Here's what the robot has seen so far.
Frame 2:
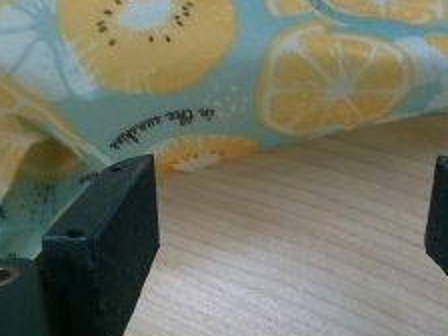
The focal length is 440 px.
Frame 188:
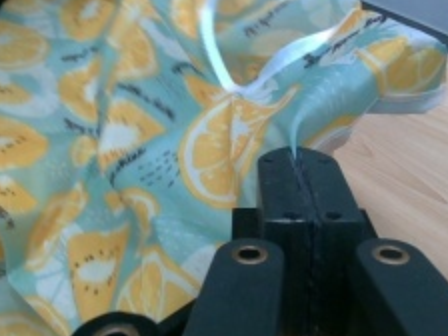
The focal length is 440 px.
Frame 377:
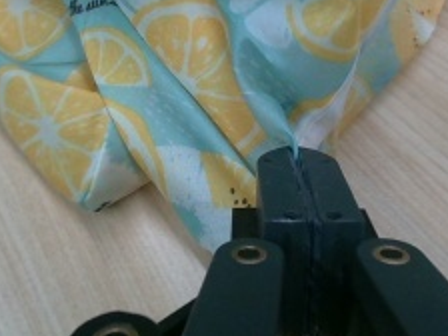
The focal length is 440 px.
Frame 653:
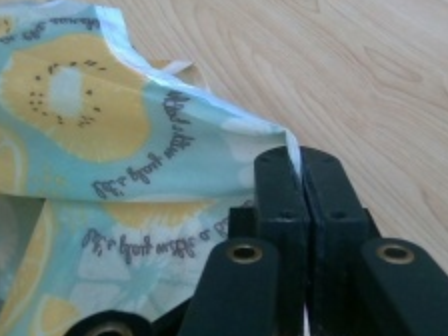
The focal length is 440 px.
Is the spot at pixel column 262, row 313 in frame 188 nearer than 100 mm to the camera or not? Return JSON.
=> {"answer": true}
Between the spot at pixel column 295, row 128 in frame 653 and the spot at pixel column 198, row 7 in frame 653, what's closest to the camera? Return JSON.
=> {"answer": "spot at pixel column 295, row 128 in frame 653"}
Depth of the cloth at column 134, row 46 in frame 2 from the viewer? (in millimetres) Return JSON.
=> {"answer_mm": 129}
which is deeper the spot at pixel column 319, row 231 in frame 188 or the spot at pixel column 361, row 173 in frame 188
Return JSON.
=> {"answer": "spot at pixel column 361, row 173 in frame 188"}
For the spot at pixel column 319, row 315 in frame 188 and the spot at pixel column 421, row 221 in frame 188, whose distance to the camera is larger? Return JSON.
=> {"answer": "spot at pixel column 421, row 221 in frame 188"}
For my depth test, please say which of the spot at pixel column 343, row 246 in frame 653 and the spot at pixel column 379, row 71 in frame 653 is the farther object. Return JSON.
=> {"answer": "spot at pixel column 379, row 71 in frame 653"}
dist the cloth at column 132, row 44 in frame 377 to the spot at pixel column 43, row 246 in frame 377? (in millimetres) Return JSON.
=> {"answer_mm": 71}
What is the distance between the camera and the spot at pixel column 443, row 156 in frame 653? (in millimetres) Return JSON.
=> {"answer_mm": 197}
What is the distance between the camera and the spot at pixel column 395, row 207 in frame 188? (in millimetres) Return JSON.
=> {"answer_mm": 328}
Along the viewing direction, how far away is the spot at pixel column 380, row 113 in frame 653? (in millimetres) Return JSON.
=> {"answer_mm": 213}
